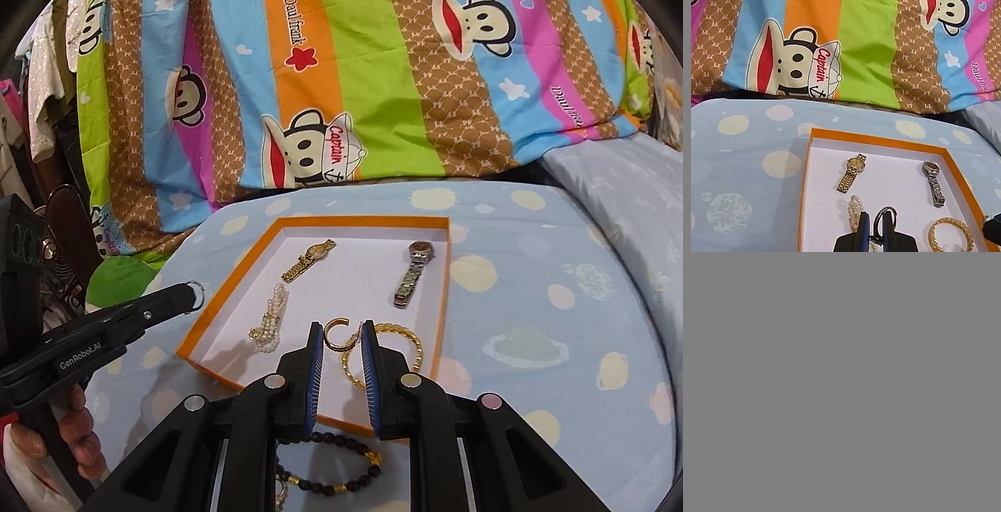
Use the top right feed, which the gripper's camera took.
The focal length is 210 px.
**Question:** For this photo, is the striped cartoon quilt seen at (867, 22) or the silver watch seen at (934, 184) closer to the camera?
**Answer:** The silver watch.

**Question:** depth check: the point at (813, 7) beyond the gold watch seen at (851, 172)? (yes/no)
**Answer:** Yes.

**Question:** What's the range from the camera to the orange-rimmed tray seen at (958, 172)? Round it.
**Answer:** 10 inches.

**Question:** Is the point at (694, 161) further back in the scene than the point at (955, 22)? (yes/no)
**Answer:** No.

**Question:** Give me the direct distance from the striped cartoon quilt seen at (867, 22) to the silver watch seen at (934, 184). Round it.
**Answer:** 16 inches.

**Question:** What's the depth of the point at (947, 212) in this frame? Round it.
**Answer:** 9 inches.

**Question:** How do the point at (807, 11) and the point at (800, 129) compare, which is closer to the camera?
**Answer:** The point at (800, 129).

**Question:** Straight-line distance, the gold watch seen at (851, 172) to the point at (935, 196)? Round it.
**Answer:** 4 inches.

